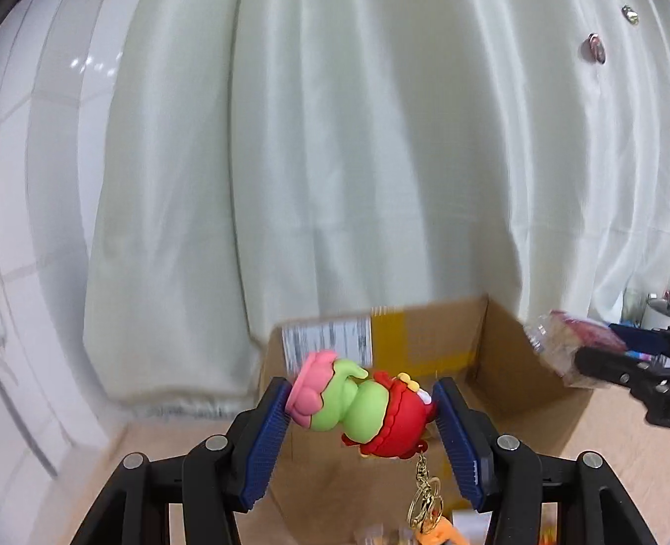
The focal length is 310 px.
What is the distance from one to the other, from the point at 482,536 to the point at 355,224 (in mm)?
416

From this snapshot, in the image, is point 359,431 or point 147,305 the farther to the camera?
point 147,305

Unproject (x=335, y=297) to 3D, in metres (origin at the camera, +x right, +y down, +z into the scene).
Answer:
(0.001, 0.035, 0.422)

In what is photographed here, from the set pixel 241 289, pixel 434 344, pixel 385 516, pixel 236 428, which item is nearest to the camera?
pixel 236 428

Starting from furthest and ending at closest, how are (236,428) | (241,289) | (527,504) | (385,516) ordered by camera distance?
(241,289), (385,516), (236,428), (527,504)

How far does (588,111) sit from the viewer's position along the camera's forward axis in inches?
11.95

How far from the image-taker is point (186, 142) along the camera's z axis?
10.97 inches

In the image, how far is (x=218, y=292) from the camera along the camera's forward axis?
0.365 meters

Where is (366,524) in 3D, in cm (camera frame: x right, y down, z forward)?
(2.5, 24.4, 22.2)

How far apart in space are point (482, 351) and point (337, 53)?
0.495 metres

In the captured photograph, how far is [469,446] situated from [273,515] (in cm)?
33.3

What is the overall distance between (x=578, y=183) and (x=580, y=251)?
0.368 ft

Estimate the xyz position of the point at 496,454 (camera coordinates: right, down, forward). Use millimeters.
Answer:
(44, 49, 64)

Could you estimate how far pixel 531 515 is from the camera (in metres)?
0.040

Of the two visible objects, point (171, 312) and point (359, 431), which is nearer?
point (359, 431)

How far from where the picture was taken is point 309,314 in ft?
1.378

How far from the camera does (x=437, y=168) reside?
391 millimetres

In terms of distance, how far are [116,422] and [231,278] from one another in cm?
34.5

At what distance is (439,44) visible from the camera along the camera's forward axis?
0.304m

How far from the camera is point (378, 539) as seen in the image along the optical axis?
0.712 ft

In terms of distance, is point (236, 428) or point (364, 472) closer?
point (236, 428)

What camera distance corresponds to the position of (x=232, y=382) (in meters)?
0.424

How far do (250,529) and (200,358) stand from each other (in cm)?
23.2
